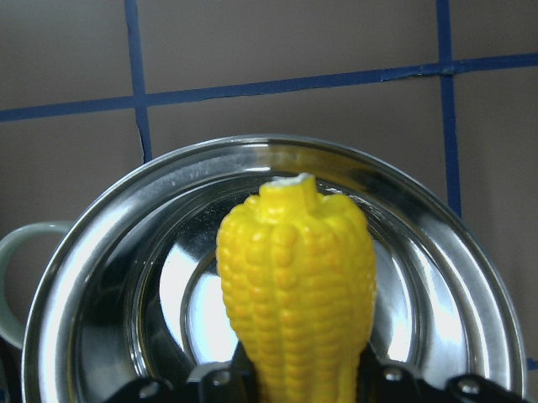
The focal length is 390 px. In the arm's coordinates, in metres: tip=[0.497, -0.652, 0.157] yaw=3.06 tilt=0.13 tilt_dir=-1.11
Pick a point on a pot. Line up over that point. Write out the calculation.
Pot: pixel (128, 306)
Going straight down, the gripper lands at: (300, 344)
Offset right in the image ≈ -0.109 m
Offset up in the image ≈ -0.004 m
Image right, in the arm's axes = (cos(yaw), sin(yaw)) = (cos(3.06), sin(3.06)) = (-0.997, 0.082)
Image up, in the arm's axes = (-sin(yaw), cos(yaw)) = (-0.082, -0.997)
Move = offset right × image right + offset up × image up = -0.109 × (-0.997, 0.082) + (-0.004) × (-0.082, -0.997) = (0.109, -0.005) m
New position = tip + move = (0.497, -0.652) + (0.109, -0.005) = (0.606, -0.657) m
Distance to move = √(0.109² + (-0.005)²) = 0.109 m
Lined up before moving (within 0.02 m)? 0.109 ≥ 0.02, so no
